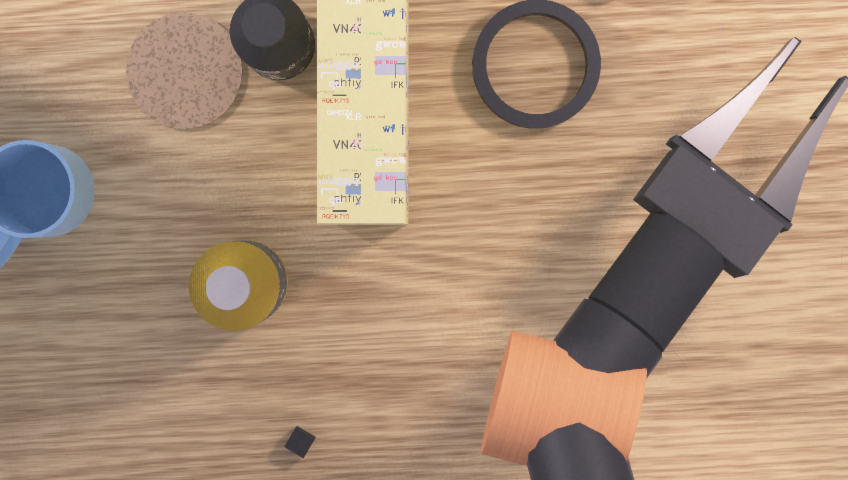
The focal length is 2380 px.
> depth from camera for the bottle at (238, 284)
It's about 5.4 feet away.
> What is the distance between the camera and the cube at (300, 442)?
I'd say 5.9 feet.
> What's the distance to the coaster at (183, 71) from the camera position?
It's 5.9 feet away.
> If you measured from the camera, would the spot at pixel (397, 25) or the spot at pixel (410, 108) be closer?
It looks like the spot at pixel (397, 25) is nearer.
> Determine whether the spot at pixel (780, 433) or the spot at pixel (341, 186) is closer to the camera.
That would be the spot at pixel (341, 186).
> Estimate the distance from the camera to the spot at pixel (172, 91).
Somewhere near 5.9 feet.
